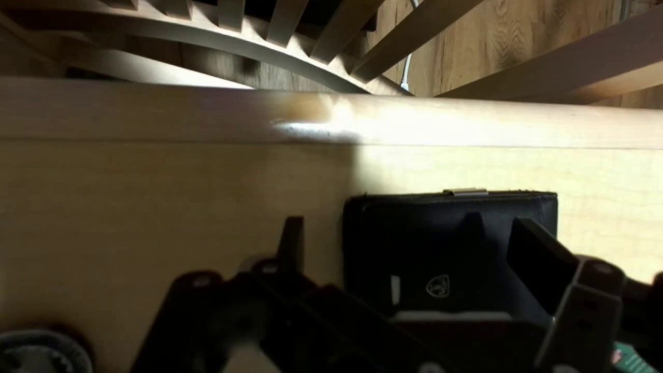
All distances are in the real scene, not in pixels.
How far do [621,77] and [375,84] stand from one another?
22.5cm

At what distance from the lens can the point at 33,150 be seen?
0.489 feet

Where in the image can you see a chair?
(290, 56)

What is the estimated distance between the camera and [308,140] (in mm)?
177

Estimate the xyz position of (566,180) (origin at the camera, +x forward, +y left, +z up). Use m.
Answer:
(0.220, -0.135, 0.005)

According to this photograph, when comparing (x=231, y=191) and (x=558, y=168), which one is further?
(x=558, y=168)

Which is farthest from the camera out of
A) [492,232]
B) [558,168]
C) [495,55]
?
[495,55]

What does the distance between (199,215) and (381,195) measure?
8.6 cm

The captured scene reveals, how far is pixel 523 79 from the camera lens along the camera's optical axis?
28.7 centimetres

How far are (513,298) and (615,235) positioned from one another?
0.094 m

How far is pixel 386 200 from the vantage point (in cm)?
17.9

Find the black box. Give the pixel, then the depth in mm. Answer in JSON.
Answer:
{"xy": [429, 253], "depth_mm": 184}

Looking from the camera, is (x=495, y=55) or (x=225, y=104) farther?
(x=495, y=55)

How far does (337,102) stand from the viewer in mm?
181

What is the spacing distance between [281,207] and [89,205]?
79mm

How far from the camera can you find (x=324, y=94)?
0.182 meters

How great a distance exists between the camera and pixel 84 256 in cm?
15.9

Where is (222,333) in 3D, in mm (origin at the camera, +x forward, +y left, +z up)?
(111, 32, -42)

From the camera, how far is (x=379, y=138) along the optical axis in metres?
0.187
